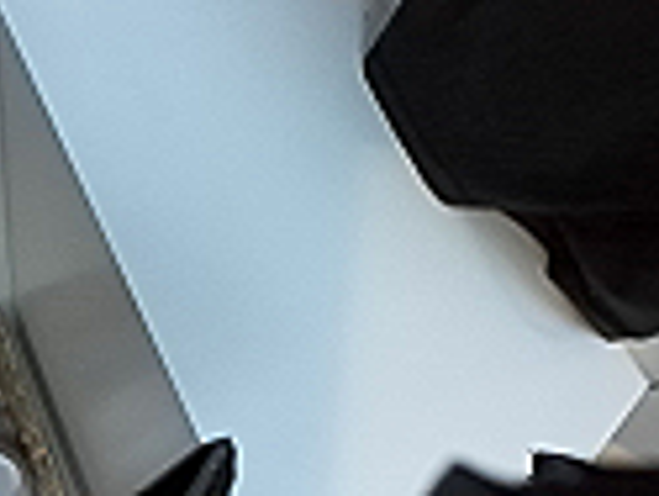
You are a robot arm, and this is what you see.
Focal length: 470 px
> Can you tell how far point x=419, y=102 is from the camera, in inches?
16.3
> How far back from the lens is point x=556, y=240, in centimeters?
45.2
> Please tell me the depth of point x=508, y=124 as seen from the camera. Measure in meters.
0.373
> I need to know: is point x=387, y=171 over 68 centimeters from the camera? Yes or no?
No.
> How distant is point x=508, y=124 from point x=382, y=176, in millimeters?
103
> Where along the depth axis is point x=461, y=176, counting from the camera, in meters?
0.403
